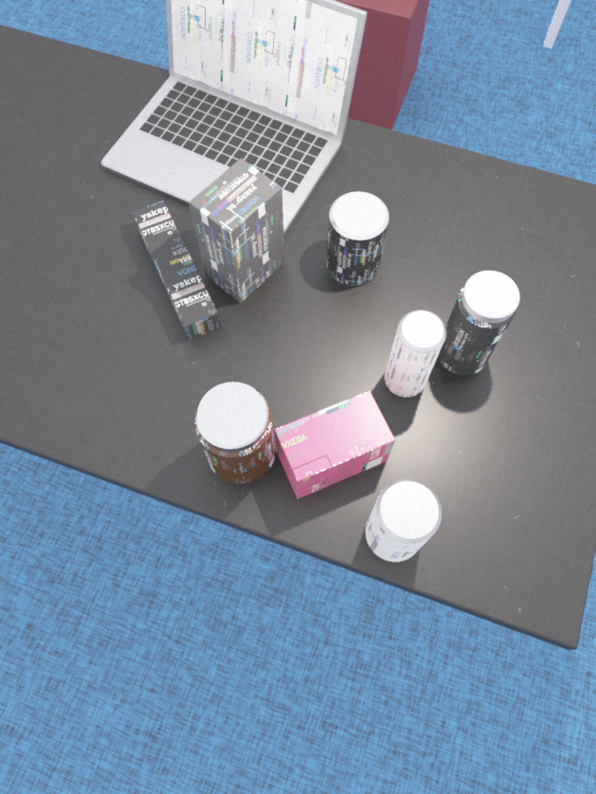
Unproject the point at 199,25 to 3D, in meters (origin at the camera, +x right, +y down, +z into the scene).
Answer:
(-0.142, -0.539, 0.954)

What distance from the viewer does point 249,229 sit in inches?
30.72

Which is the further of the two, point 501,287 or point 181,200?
point 181,200

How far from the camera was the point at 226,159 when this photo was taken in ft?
3.189

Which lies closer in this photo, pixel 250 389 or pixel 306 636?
pixel 250 389

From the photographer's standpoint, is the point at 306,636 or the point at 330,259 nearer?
the point at 330,259

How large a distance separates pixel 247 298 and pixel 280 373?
4.74 inches

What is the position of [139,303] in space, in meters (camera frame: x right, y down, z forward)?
(-0.215, -0.127, 0.891)

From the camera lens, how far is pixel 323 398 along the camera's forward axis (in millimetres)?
836

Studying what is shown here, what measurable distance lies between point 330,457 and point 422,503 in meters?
0.117

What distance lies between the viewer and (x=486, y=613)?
28.92 inches

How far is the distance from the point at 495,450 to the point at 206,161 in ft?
1.914

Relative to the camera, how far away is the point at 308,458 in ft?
2.375

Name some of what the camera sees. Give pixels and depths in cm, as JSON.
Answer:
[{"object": "jar", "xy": [236, 432], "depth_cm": 68.1}, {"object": "box", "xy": [240, 229], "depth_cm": 76.2}]

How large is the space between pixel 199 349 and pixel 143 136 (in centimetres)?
36.9

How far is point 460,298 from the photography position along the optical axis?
741 mm

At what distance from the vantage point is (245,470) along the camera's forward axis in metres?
0.739

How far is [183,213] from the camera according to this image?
95.0 centimetres
